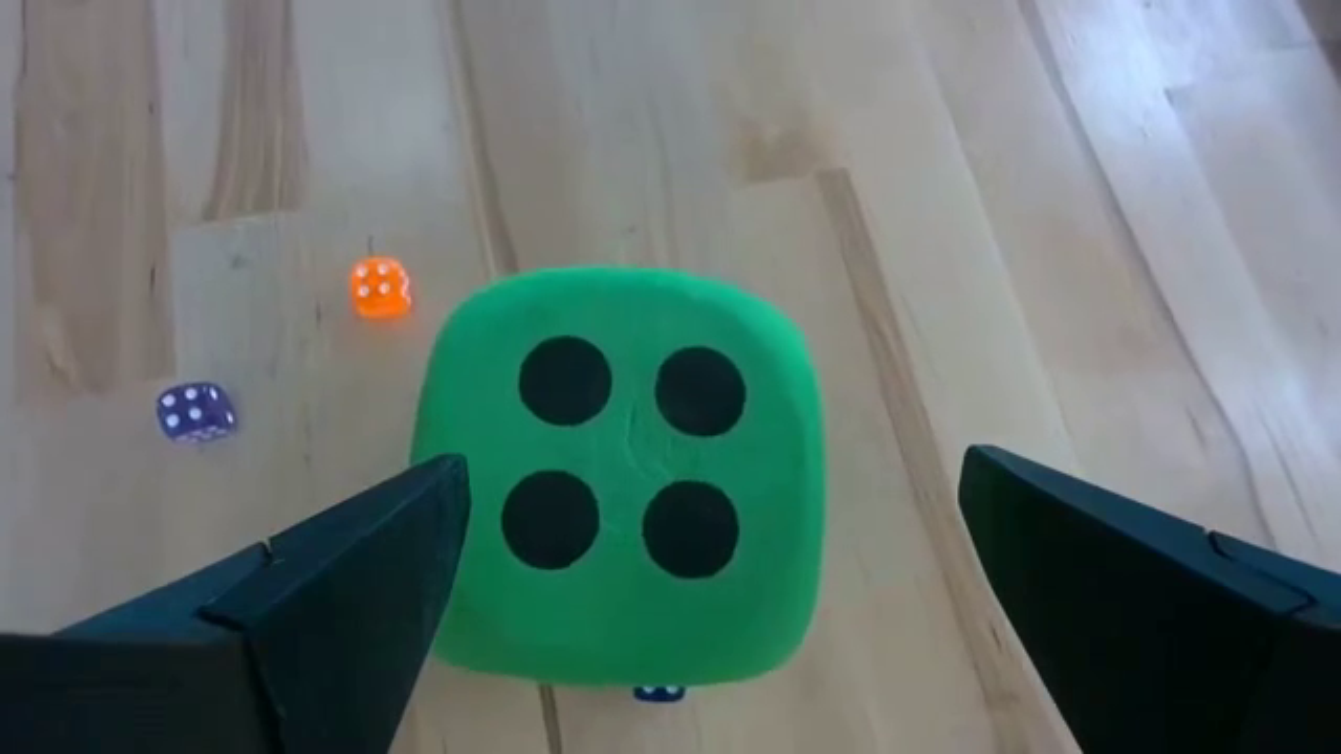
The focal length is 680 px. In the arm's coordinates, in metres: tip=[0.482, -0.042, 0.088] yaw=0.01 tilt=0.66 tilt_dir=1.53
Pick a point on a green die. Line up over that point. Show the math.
Green die: at (621, 396)
Going straight down, the gripper lands at: (723, 498)
Offset right in the picture ≈ -0.019 m
Offset up in the picture ≈ 0.019 m
Picture right, in the arm's axes = (cos(yaw), sin(yaw)) = (cos(0.01), sin(0.01)) = (1.000, 0.010)
Picture up, in the arm's axes = (-sin(yaw), cos(yaw)) = (-0.010, 1.000)
Move = offset right × picture right + offset up × picture up = -0.019 × (1.000, 0.010) + 0.019 × (-0.010, 1.000) = (-0.019, 0.019) m
New position = tip + move = (0.482, -0.042) + (-0.019, 0.019) = (0.463, -0.023) m
Length of the move = √((-0.019)² + 0.019²) = 0.027 m
Lined up to begin with (within 0.02 m)? 0.027 ≥ 0.02, so no
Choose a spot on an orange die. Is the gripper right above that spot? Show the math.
Orange die: at (380, 279)
Going straight down, the gripper lands at: (723, 498)
Offset right in the picture ≈ -0.092 m
Offset up in the picture ≈ 0.070 m
Picture right, in the arm's axes = (cos(yaw), sin(yaw)) = (cos(0.01), sin(0.01)) = (1.000, 0.010)
Picture up, in the arm's axes = (-sin(yaw), cos(yaw)) = (-0.010, 1.000)
Move = offset right × picture right + offset up × picture up = -0.092 × (1.000, 0.010) + 0.070 × (-0.010, 1.000) = (-0.093, 0.069) m
New position = tip + move = (0.482, -0.042) + (-0.093, 0.069) = (0.389, 0.027) m
Length of the move = √((-0.093)² + 0.069²) = 0.116 m
Lined up (within 0.02 m)? 0.116 ≥ 0.02, so no
